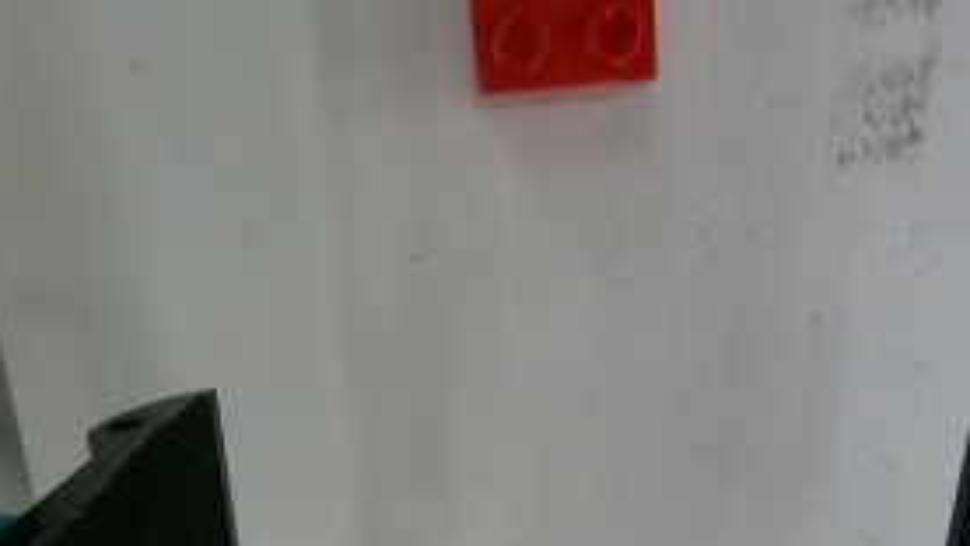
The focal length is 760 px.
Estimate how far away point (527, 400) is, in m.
0.191
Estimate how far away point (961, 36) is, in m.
0.176
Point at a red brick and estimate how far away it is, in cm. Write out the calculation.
Position in the image: (565, 26)
Edges: (474, 31), (653, 31)
Size in the image = 653 - 474 = 179 px
True size: about 3.6 cm
Distance from the camera = focal length * true size / size in the image = 760 * 3.6 / 179 = 15.3 cm
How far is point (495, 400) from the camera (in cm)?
19.1
